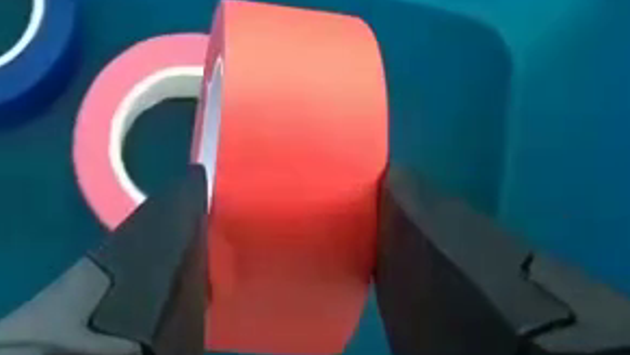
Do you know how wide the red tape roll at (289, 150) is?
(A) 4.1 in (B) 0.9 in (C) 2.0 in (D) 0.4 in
B
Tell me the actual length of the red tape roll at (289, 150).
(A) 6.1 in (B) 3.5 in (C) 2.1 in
C
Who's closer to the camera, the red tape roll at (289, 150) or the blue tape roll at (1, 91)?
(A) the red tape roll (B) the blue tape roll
A
